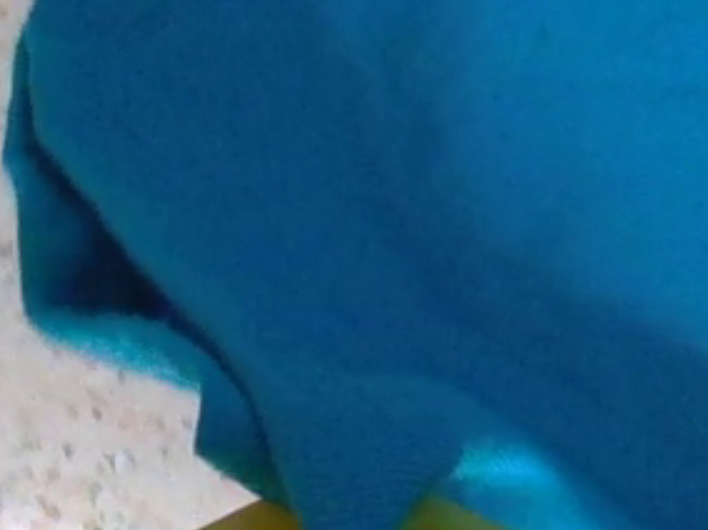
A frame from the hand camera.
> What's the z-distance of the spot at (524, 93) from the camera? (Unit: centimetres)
21.0 centimetres
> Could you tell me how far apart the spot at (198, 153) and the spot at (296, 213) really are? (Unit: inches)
1.0 inches
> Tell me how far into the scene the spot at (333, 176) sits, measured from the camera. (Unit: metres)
0.203 metres
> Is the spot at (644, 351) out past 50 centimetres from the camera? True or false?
false
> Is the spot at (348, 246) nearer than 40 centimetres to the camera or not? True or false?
true
